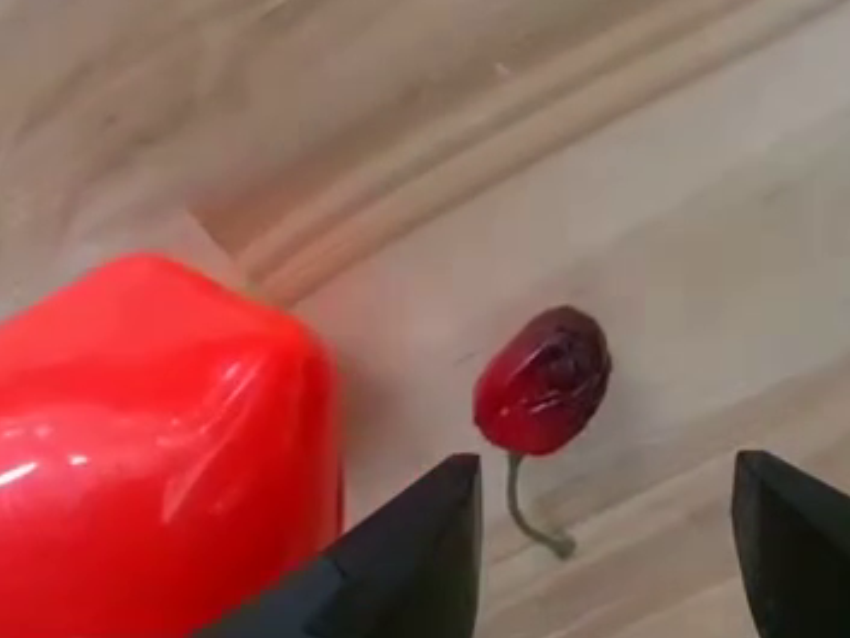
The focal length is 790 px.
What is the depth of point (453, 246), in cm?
12.5
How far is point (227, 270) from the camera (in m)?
0.124
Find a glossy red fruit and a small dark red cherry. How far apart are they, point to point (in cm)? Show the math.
Glossy red fruit: pixel (85, 482), depth ≈ 8.5 cm
Small dark red cherry: pixel (542, 381), depth ≈ 11.4 cm
Gap across the image ≈ 5.1 cm
Depth gap = 11.4 − 8.5 = 2.9 cm
Total distance = √(gap across the image² + depth gap²) = √(5.1² + 2.9²) = 5.9 cm
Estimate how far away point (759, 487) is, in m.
0.094
